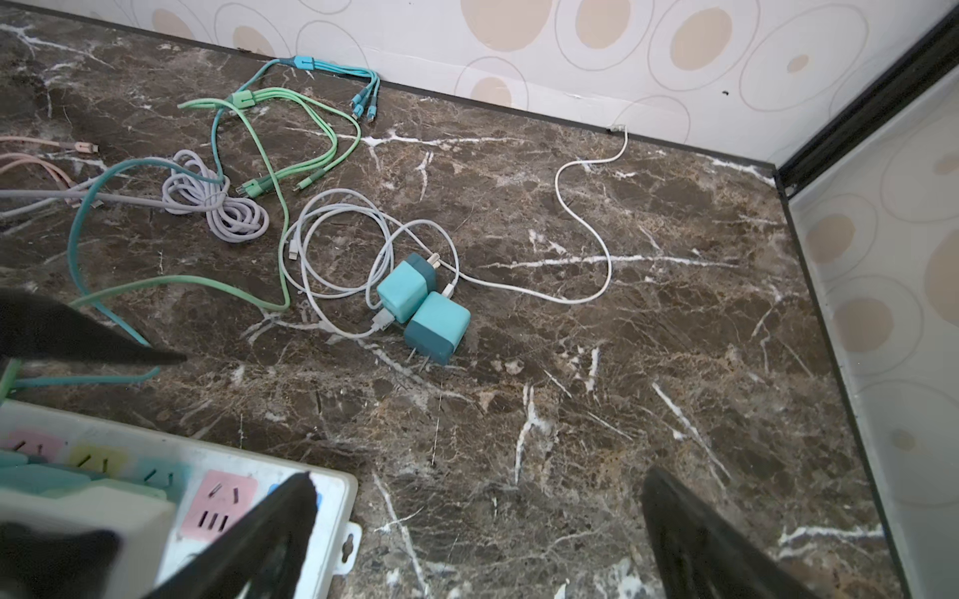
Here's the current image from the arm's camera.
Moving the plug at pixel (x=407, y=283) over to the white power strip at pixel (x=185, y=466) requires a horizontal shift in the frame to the left.
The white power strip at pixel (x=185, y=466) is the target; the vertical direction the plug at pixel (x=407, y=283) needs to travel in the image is down.
